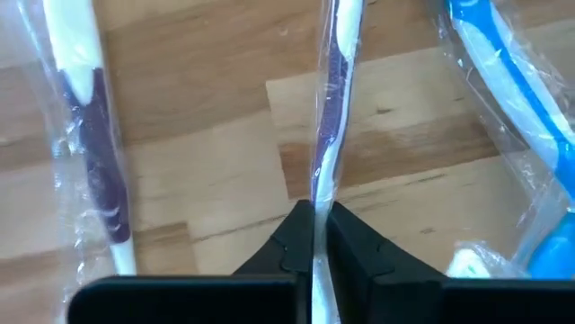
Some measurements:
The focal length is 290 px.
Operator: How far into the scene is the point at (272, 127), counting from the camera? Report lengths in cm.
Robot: About 10cm
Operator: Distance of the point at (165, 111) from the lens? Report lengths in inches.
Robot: About 4in
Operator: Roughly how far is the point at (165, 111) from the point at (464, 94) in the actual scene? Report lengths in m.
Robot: About 0.11m
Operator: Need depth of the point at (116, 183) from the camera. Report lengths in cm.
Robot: About 10cm
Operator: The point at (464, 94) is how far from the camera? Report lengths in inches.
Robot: About 4in
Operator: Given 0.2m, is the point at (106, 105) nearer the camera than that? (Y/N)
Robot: Y
